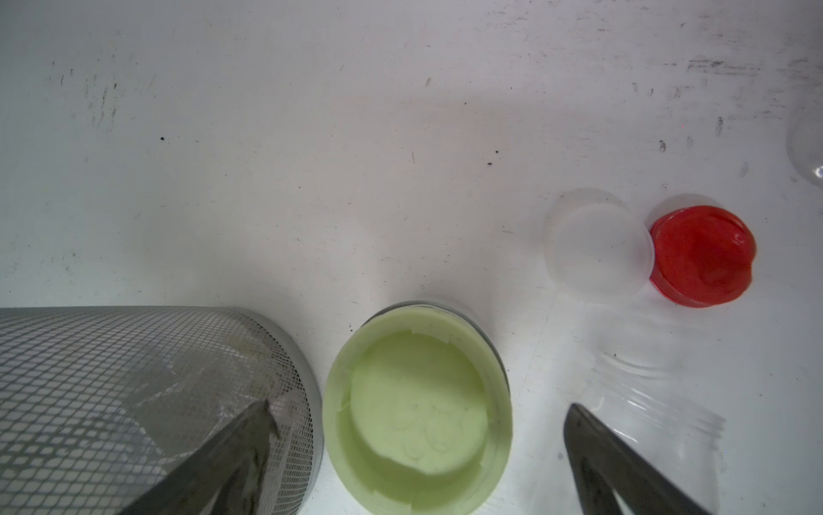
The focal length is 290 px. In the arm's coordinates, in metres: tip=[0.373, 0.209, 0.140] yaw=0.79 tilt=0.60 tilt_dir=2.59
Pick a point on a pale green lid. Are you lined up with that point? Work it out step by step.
Pale green lid: at (416, 410)
Where the gripper would land, going straight down: (426, 391)
Error right in the picture: about -0.004 m
Error up in the picture: about -0.008 m
Picture right, in the arm's axes = (cos(yaw), sin(yaw)) = (cos(0.79), sin(0.79)) = (0.704, 0.710)
Picture up, in the arm's axes = (-sin(yaw), cos(yaw)) = (-0.710, 0.704)
Move = error right * picture right + error up * picture up = -0.004 * (0.704, 0.710) + (-0.008) * (-0.710, 0.704) = (0.003, -0.008) m
Target = tip + move = (0.373, 0.209) + (0.003, -0.008) = (0.376, 0.201) m
Length of the move = sqrt(0.003^2 + (-0.008)^2) = 0.009 m
Lined up (within 0.02 m)? 0.009 < 0.02, so yes
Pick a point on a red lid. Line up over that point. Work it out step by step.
Red lid: at (703, 256)
Where the gripper would land, going straight down: (426, 391)
Error right in the picture: about 0.176 m
Error up in the picture: about 0.062 m
Picture right, in the arm's axes = (cos(yaw), sin(yaw)) = (cos(0.79), sin(0.79)) = (0.704, 0.710)
Picture up, in the arm's axes = (-sin(yaw), cos(yaw)) = (-0.710, 0.704)
Move = error right * picture right + error up * picture up = 0.176 * (0.704, 0.710) + 0.062 * (-0.710, 0.704) = (0.080, 0.169) m
Target = tip + move = (0.373, 0.209) + (0.080, 0.169) = (0.453, 0.378) m
Length of the move = sqrt(0.080^2 + 0.169^2) = 0.187 m
Lined up before the move (within 0.02 m)? 0.187 >= 0.02, so no
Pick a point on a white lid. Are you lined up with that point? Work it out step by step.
White lid: at (599, 247)
Where the gripper would land, going straight down: (426, 391)
Error right in the picture: about 0.115 m
Error up in the picture: about 0.070 m
Picture right, in the arm's axes = (cos(yaw), sin(yaw)) = (cos(0.79), sin(0.79)) = (0.704, 0.710)
Picture up, in the arm's axes = (-sin(yaw), cos(yaw)) = (-0.710, 0.704)
Move = error right * picture right + error up * picture up = 0.115 * (0.704, 0.710) + 0.070 * (-0.710, 0.704) = (0.031, 0.131) m
Target = tip + move = (0.373, 0.209) + (0.031, 0.131) = (0.404, 0.340) m
Length of the move = sqrt(0.031^2 + 0.131^2) = 0.135 m
Lined up (within 0.02 m)? 0.135 >= 0.02, so no
